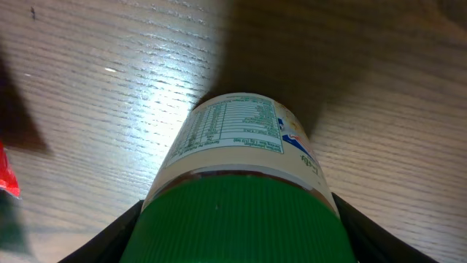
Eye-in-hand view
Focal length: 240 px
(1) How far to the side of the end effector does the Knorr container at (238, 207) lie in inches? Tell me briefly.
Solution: Approximately 0.1 in right.
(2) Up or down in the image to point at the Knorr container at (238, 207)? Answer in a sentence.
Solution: The gripper should go up.
